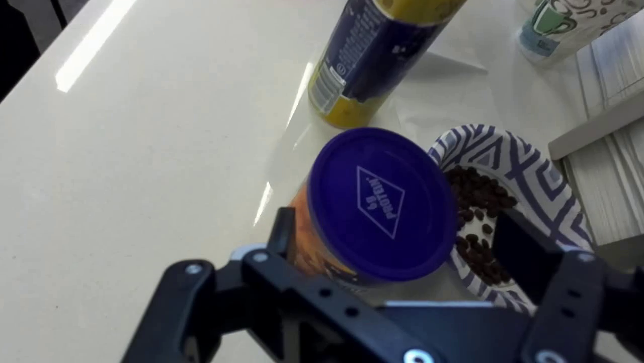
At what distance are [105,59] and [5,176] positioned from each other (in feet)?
0.308

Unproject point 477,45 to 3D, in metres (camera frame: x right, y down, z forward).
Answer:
(0.166, -0.149, 0.402)

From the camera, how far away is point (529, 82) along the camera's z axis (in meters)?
0.409

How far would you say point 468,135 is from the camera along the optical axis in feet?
0.931

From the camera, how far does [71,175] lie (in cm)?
20.5

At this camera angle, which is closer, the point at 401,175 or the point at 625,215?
the point at 401,175

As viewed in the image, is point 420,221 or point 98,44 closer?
point 420,221

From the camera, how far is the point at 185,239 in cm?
21.2

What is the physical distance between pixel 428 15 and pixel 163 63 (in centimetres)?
17.7

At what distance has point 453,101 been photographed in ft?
1.142

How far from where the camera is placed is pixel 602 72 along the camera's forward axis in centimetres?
45.6

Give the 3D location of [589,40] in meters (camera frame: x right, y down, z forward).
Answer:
(0.280, -0.151, 0.390)

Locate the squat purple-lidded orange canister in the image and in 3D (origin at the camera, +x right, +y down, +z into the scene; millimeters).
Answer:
[375,203], at (27, 11, 193)

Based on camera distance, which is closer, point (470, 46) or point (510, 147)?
point (510, 147)

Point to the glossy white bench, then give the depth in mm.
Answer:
(151,176), 220 mm

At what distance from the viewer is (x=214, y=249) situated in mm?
215

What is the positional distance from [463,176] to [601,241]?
132mm

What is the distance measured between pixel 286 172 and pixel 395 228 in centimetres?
9.4

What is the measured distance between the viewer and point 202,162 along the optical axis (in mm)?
235
